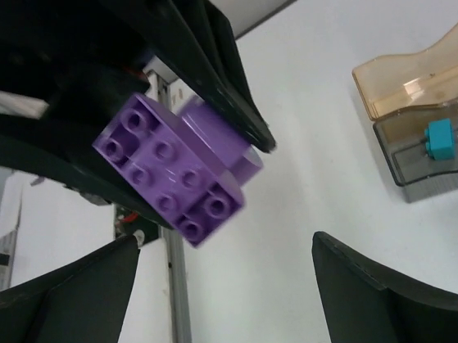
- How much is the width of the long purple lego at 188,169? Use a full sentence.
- A gripper closing on the long purple lego at 188,169 needs an opening of about 6.3 centimetres.
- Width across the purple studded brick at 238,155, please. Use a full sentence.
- Measured across, the purple studded brick at 238,155 comes to 1.3 centimetres.
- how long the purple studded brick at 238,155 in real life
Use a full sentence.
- The estimate for the length of the purple studded brick at 238,155 is 4.8 centimetres.
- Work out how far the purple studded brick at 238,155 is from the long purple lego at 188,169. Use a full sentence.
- A string stretched from the purple studded brick at 238,155 to the long purple lego at 188,169 would measure 3.0 centimetres.
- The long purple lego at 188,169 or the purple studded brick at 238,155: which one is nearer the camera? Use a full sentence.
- Comparing how far the long purple lego at 188,169 and the purple studded brick at 238,155 are from the camera, the nearer is the long purple lego.
